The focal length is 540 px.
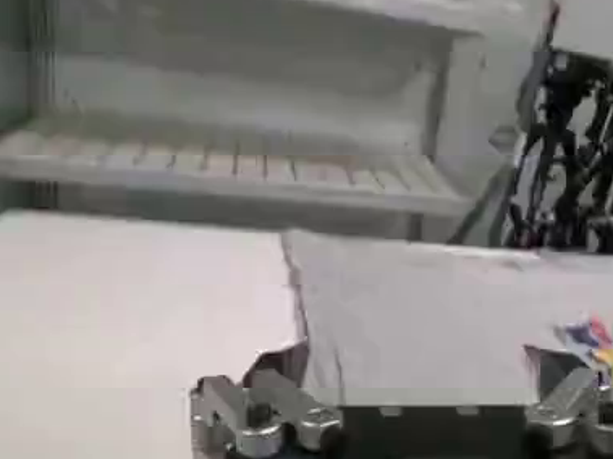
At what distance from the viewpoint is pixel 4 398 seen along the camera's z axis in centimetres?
37.4

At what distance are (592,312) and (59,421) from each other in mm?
517

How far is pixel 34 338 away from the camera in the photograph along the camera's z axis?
0.43m

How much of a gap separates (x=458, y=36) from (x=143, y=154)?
0.80 m

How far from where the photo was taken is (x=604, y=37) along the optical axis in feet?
5.07

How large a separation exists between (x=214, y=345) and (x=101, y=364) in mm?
82

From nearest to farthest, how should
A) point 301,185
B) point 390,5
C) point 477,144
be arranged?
point 390,5
point 301,185
point 477,144

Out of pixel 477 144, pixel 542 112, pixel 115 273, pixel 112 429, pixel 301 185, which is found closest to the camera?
pixel 112 429

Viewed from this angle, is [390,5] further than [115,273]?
Yes

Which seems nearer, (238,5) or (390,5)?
(390,5)

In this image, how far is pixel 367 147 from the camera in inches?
53.80

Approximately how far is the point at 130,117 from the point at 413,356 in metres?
1.06

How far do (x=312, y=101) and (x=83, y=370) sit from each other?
1049 mm

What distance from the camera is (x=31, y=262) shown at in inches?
21.09

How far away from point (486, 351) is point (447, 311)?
70 mm

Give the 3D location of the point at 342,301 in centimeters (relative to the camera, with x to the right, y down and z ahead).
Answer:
(3.7, 7.1, 52.9)

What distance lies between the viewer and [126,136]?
1.18 m

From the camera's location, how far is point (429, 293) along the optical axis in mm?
565

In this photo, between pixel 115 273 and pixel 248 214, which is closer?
pixel 115 273

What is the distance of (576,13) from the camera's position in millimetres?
1500

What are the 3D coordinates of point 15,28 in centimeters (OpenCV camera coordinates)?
(-57.4, -40.3, 115.8)

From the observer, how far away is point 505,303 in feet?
1.84

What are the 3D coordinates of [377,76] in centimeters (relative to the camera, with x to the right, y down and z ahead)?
(18.2, -38.6, 133.5)
